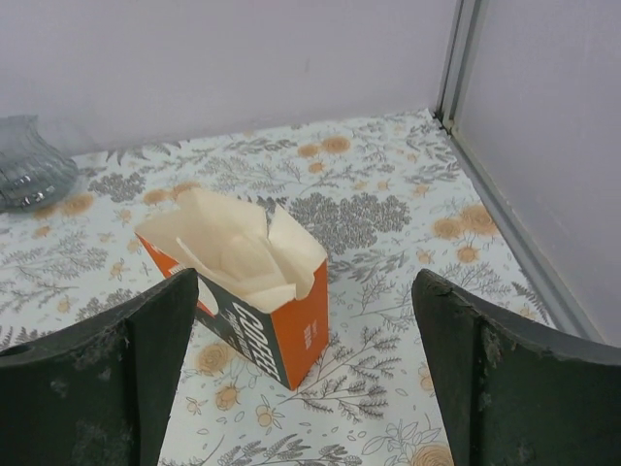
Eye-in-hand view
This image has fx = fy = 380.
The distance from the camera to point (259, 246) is 301 millimetres.
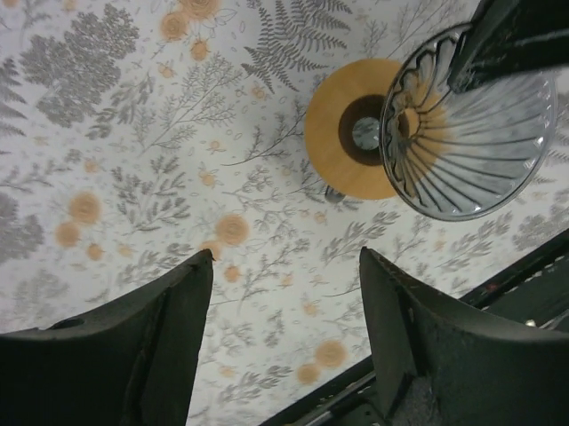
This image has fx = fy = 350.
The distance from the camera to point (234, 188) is 415 millimetres.
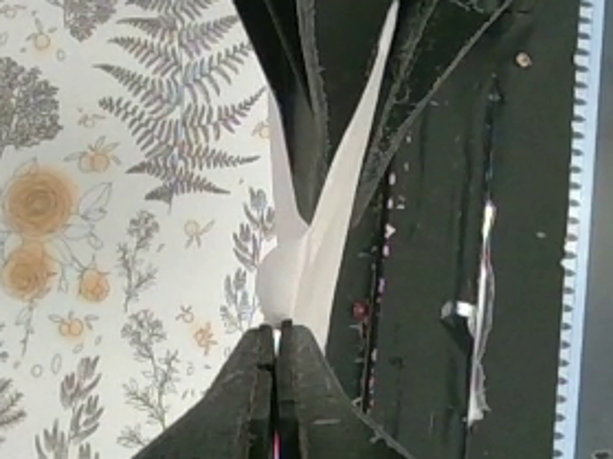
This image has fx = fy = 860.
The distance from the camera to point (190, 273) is 503 millimetres.
